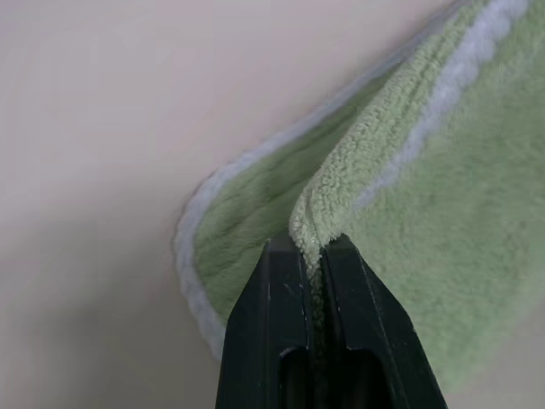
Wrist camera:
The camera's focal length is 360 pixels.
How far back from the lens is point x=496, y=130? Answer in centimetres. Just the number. 10.7
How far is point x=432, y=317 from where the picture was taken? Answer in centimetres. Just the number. 9.6
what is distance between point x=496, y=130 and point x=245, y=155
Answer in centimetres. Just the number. 9.1
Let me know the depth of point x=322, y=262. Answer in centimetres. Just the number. 7.5
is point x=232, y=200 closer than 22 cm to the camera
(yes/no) Yes
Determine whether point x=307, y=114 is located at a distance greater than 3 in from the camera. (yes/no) Yes
